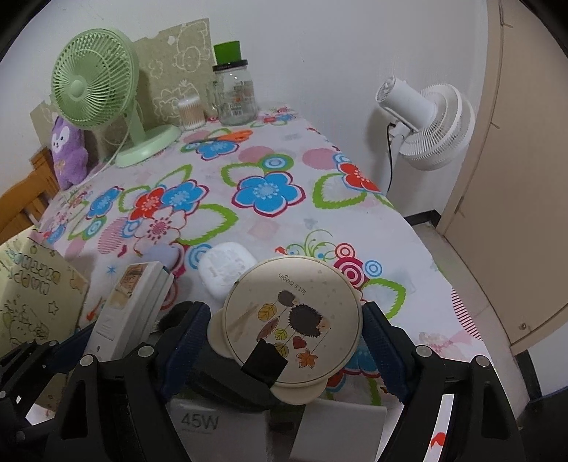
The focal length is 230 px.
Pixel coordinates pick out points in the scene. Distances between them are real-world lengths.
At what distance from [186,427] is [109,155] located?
0.681m

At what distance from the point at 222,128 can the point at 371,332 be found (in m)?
0.470

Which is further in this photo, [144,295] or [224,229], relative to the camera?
[224,229]

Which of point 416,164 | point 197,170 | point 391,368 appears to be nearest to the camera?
point 391,368

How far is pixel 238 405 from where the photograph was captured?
8.1cm

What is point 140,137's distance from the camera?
0.403 metres

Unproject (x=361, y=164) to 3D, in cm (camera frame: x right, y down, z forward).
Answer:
(27.9, -24.5, 76.7)

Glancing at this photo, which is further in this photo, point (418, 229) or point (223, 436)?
point (418, 229)

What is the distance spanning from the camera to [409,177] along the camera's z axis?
0.885m

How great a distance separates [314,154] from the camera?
12.33 inches

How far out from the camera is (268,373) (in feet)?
0.296

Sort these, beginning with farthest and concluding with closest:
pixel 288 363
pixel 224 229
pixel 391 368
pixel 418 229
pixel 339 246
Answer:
1. pixel 418 229
2. pixel 224 229
3. pixel 339 246
4. pixel 288 363
5. pixel 391 368

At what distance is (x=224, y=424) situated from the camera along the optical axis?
3.24 inches

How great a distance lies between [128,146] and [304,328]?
1.781ft

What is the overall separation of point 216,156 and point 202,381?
0.325 meters

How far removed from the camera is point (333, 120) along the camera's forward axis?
2.054 feet

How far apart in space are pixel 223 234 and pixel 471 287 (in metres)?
1.252

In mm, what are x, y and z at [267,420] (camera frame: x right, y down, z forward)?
(-9, 103, 91)

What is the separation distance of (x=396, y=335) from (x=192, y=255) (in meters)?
0.180

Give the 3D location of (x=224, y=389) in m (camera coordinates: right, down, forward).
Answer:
(-0.027, 0.072, 0.083)

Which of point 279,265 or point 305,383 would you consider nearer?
point 305,383

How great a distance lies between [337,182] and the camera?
0.853ft

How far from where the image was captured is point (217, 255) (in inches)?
6.68
